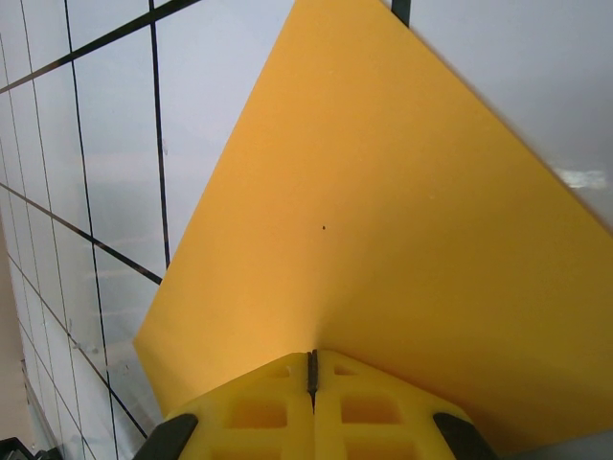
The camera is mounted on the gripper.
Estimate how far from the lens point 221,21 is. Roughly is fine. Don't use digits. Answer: one hundred three millimetres
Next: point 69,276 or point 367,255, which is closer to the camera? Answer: point 367,255
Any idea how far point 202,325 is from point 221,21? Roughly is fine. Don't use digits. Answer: ninety-nine millimetres
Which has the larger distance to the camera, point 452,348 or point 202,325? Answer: point 202,325
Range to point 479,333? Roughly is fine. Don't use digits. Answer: sixty-five millimetres
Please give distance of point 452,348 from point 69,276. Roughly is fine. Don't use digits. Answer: two hundred ninety-one millimetres
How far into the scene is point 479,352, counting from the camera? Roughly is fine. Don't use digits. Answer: sixty-six millimetres
